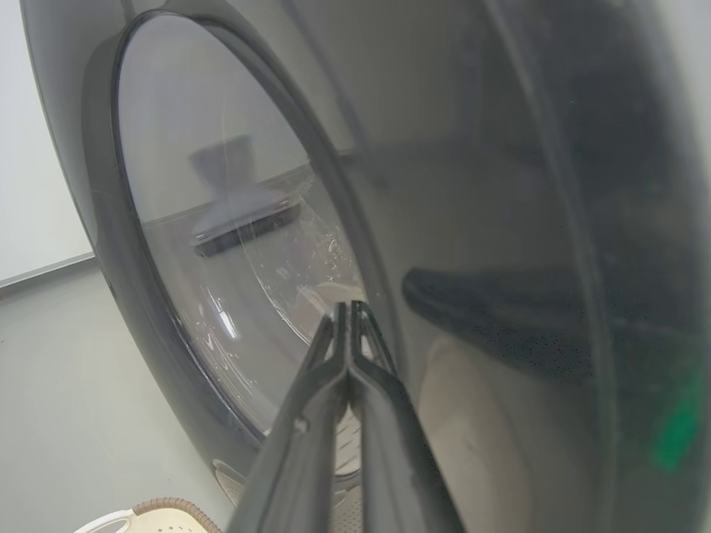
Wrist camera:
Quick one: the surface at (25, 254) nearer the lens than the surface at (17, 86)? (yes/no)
no

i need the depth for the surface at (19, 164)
83.6 cm

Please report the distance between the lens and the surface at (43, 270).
100.7 cm

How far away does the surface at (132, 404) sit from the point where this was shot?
71.3 cm

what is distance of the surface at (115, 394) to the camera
72.7 cm

